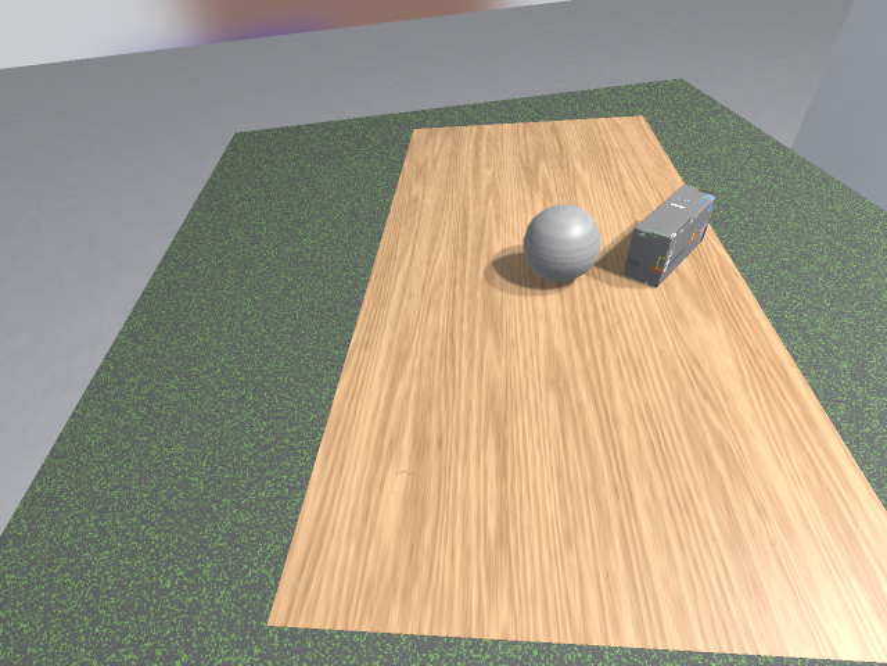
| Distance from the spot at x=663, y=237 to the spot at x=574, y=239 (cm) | 6.1 cm |
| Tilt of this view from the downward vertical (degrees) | 46 deg |
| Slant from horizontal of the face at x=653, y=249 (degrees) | 90 deg |
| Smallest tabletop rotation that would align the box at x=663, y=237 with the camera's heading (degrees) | 49 deg |
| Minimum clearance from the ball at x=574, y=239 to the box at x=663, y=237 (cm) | 2.1 cm |
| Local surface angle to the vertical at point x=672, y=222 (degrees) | 90 deg |
